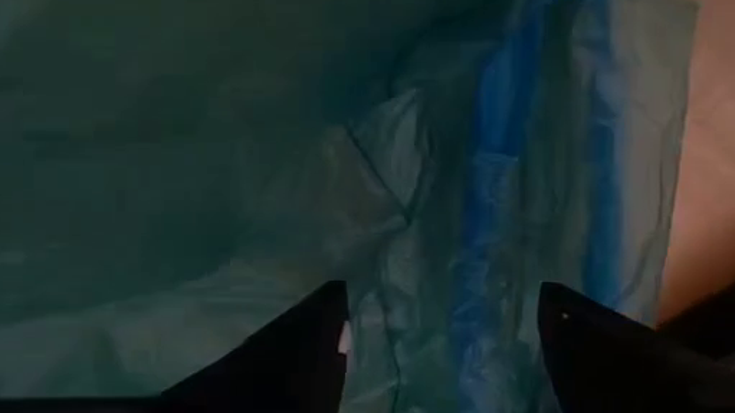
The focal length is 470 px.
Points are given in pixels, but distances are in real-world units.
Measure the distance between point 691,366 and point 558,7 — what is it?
3.23 inches

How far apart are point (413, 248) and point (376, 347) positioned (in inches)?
1.32

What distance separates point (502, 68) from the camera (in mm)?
112

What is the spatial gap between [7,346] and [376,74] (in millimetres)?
135

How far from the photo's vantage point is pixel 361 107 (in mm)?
122

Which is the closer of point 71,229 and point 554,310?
point 554,310

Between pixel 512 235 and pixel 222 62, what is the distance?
88 millimetres

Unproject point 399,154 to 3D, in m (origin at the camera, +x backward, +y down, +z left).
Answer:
(-0.121, -0.013, -0.009)

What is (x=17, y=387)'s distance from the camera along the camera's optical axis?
5.77 inches

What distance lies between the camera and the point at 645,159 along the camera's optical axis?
116 millimetres

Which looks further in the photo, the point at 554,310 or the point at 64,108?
the point at 64,108

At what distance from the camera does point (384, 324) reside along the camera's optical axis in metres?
0.14

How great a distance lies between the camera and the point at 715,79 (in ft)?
0.35

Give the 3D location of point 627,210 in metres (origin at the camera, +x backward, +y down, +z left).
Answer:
(-0.122, 0.001, -0.072)

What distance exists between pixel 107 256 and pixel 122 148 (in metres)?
0.03

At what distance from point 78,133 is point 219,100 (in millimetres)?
38

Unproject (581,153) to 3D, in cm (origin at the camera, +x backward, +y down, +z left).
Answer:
(-11.7, -1.4, -5.6)

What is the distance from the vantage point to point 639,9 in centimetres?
10.3

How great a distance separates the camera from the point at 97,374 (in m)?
0.15

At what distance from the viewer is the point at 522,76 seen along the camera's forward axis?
112 mm

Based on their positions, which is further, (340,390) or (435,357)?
(435,357)
